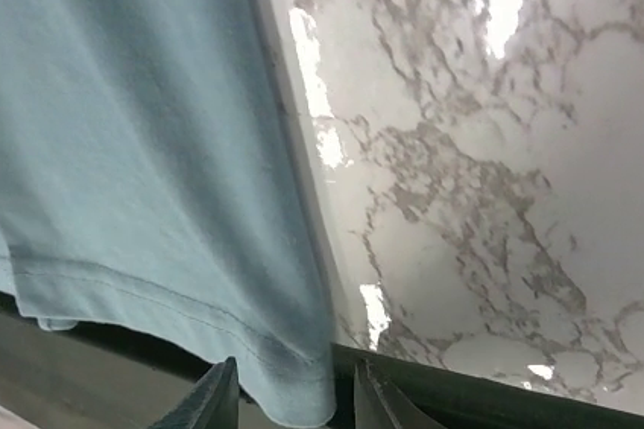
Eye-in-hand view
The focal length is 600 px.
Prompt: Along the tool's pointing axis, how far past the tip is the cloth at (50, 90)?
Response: ~6.3 centimeters

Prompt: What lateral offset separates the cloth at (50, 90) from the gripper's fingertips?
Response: 6.5 centimeters to the left

